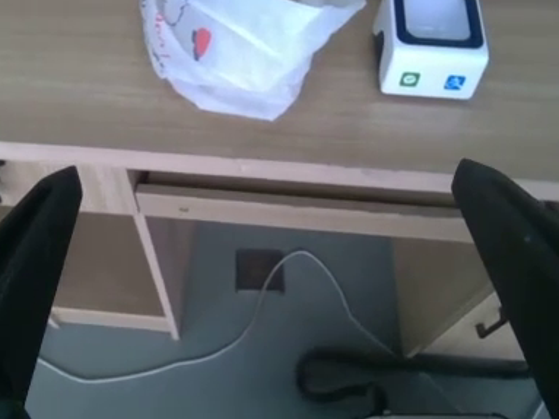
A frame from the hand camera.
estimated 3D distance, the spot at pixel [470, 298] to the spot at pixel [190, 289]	57.9 centimetres
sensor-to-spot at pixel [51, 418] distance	91.0 centimetres
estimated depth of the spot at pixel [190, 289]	108.6 centimetres
